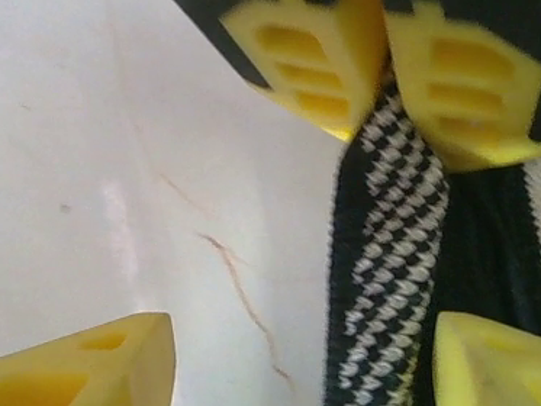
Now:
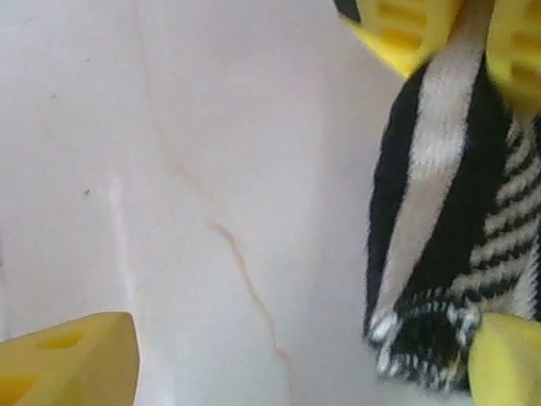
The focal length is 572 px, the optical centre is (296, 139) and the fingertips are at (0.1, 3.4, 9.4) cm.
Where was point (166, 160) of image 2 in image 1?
[147, 167]
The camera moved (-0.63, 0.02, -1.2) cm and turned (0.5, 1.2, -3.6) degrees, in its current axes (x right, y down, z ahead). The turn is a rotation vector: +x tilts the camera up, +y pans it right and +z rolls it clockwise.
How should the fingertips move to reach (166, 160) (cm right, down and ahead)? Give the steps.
Same point in image 1: (147, 167)
Lens distortion: small
Without the rotation = (147, 167) rotated by (-0.5, -1.2, 3.6) degrees = (132, 162)
Parallax in x = 132 − 166 = -34 px
Pixels from centre = 132 − 296 = -164 px
Depth = (focal length × move right − pixels from centre × move ahead) / parallax = (572 × (-0.63) − (-164) × (-1.2)) / (-34) = (-360.36 − 196.8) / (-34) = -557.16 / (-34) = 16.4 cm
Right of the camera = (x − centre x) × depth / focal length = (166 − 296) × 16.4 / 572 = -3.7 cm
Down from the camera = (y − centre y) × depth / focal length = (160 − 139) × 16.4 / 572 = 0.6 cm
Offset = (right, down, depth) − fingertips = (-3.7, 0.6, 16.4) − (0.1, 3.4, 9.4) = (-3.8, -2.8, 7.0) cm
Between the fingers? no
